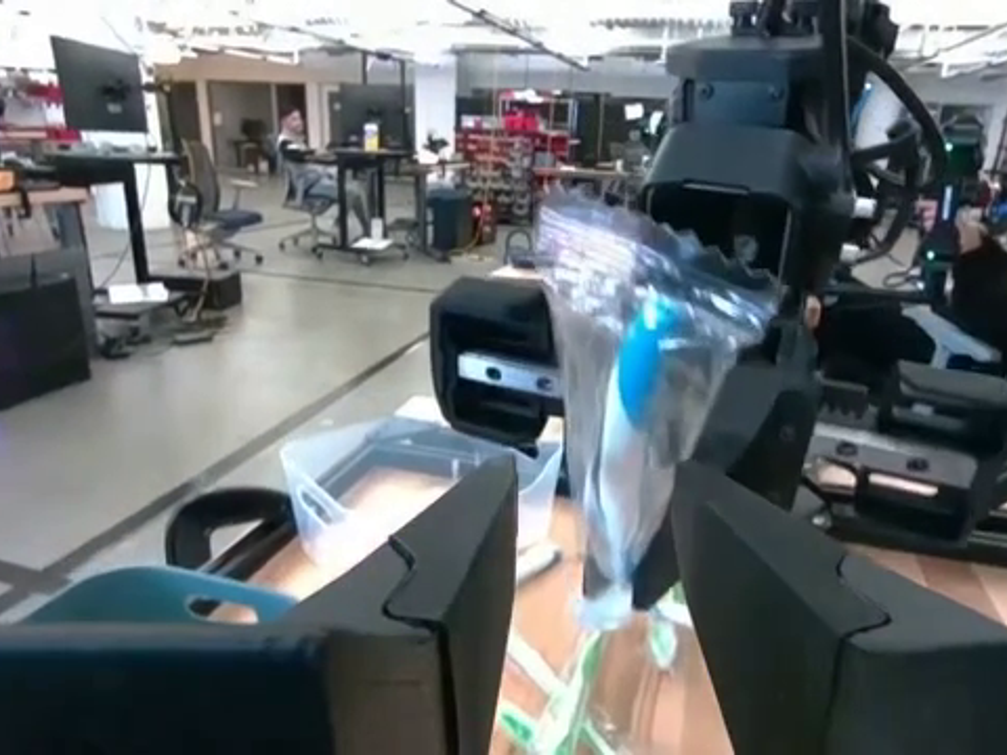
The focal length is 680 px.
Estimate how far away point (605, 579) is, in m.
0.160
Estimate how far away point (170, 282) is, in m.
4.352
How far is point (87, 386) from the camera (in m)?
3.167
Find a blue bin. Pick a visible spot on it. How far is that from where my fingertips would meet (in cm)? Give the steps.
Where the fingertips would meet: pixel (602, 501), depth: about 11.0 cm
Blue bin: pixel (141, 594), depth: about 37.7 cm
Forward = object depth - fingertip depth = 37.7 - 11.0 = 26.7 cm
Right of the fingertips: about -23.2 cm
Down from the fingertips: about 9.9 cm
Total distance = sqrt(forward^2 + right^2 + down^2) = sqrt(26.7^2 + (-23.2)^2 + 9.9^2) = 36.7 cm
